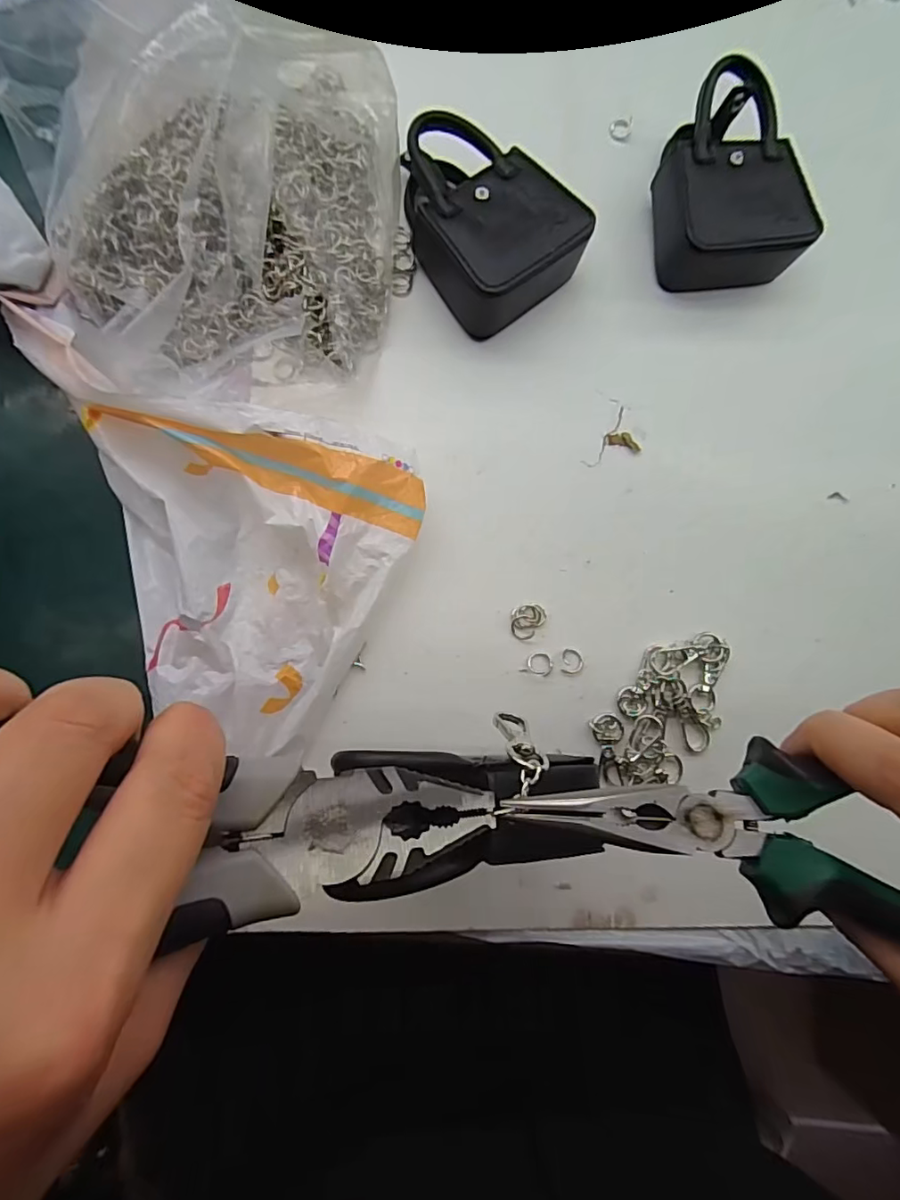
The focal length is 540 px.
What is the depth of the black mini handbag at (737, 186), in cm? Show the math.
Opposite edges: (737, 54), (737, 288)
Actual size ≈ 12.7 cm
Apparent size = 288 - 54 = 234 px
Depth = focal length · actual size / apparent size = 540 · 12.7 / 234 = 29.3 cm
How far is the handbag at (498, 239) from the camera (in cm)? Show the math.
Opposite edges: (415, 117), (547, 299)
Actual size ≈ 11.6 cm
Apparent size = √((547 - 415)² + (299 - 117)²) = 225 px
Depth = focal length · actual size / apparent size = 540 · 11.6 / 225 = 27.8 cm
